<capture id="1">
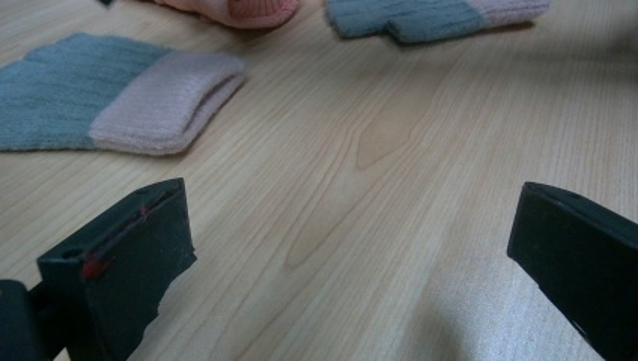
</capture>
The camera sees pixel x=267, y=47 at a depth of 23 cm.
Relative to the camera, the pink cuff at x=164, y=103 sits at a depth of 17 cm.
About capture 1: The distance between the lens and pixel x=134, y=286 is 7 cm.
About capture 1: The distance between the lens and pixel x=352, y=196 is 15 cm.
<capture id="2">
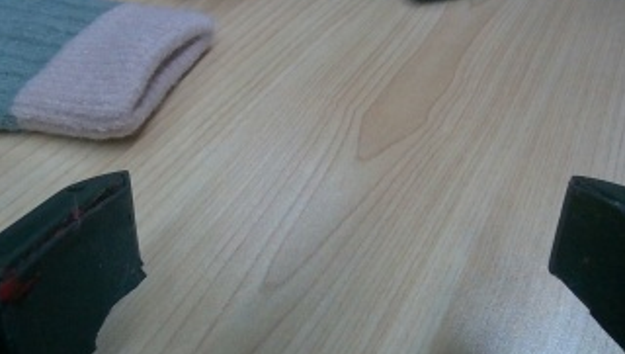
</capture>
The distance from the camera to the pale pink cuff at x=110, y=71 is 17 cm.
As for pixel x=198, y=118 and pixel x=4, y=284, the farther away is pixel x=198, y=118.
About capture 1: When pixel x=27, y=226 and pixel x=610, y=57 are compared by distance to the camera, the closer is pixel x=27, y=226.
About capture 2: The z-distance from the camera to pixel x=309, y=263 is 13 cm.
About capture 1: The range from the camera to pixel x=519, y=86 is 20 cm.
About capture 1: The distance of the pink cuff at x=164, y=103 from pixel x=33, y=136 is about 7 cm.
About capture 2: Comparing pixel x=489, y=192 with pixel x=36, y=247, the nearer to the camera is pixel x=36, y=247.
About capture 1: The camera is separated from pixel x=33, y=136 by 17 cm.
